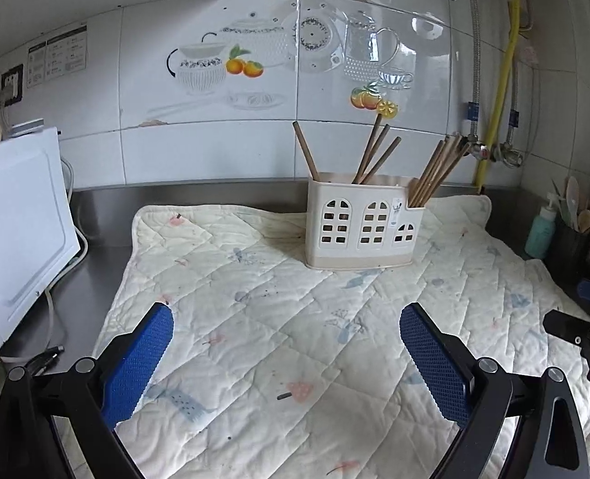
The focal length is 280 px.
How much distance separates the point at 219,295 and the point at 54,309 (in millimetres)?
279

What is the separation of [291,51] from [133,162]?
0.35 m

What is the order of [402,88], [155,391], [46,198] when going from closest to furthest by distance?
[155,391], [46,198], [402,88]

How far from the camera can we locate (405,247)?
457 mm

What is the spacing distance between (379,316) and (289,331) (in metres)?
0.12

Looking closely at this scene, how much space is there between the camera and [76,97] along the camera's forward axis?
36.7 cm

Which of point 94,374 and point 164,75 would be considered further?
point 164,75

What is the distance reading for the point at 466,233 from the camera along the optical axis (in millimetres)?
580

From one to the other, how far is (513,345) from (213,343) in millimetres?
389

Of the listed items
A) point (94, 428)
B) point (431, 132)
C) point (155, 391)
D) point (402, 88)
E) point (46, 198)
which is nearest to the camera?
point (94, 428)

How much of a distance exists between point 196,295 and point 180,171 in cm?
24.1

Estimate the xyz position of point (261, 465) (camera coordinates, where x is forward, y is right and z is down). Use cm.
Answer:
(17.4, -2.5, 18.5)

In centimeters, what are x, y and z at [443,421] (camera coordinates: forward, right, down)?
(20.5, 14.5, 18.0)

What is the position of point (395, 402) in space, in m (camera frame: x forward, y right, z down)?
(0.233, 0.100, 0.162)

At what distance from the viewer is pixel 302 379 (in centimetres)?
26.1

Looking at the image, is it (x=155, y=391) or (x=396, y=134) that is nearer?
(x=155, y=391)

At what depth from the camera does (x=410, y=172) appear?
551mm

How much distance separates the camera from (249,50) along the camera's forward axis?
0.40 meters

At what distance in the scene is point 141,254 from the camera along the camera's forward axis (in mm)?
452

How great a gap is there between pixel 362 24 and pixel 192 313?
0.56m

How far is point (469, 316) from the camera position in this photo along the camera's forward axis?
34.0cm

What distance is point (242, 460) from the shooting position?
17.6 cm

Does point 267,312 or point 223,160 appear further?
point 223,160
